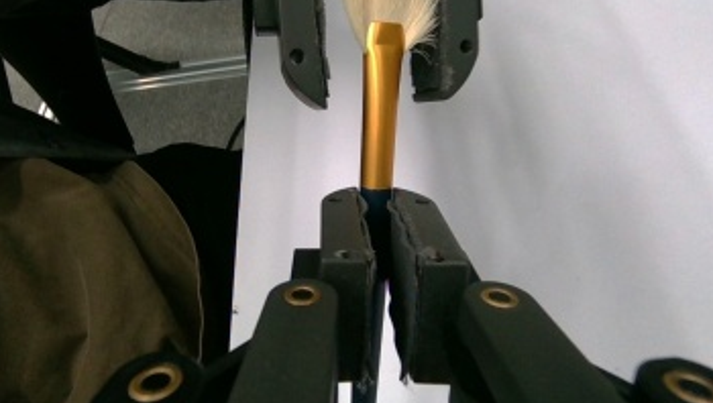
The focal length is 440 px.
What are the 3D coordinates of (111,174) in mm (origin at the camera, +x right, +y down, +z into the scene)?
(-196, -22, 340)

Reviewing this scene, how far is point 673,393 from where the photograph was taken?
0.185ft

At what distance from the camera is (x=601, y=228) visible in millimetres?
206

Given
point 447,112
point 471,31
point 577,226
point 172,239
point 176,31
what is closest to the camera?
point 471,31

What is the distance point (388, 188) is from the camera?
9.4 cm

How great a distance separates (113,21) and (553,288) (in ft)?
5.03

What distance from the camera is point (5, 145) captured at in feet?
0.94

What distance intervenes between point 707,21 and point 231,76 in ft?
3.41

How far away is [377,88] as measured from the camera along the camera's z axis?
0.09 m

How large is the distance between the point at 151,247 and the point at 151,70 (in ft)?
3.39

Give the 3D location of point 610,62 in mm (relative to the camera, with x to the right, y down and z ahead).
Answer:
(144, -80, 258)

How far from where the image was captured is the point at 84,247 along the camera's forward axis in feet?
0.90

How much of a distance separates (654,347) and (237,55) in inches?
45.98

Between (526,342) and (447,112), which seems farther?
(447,112)

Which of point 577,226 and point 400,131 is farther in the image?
point 400,131

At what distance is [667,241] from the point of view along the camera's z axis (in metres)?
0.20

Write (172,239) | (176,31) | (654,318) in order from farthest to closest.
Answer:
(176,31), (172,239), (654,318)

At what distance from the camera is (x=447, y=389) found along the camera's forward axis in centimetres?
17.8

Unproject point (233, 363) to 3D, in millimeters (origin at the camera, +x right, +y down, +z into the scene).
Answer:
(-18, 23, 63)

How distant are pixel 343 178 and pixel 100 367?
0.570 feet

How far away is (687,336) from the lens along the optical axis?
0.18 m

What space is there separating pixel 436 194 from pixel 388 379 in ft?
0.30
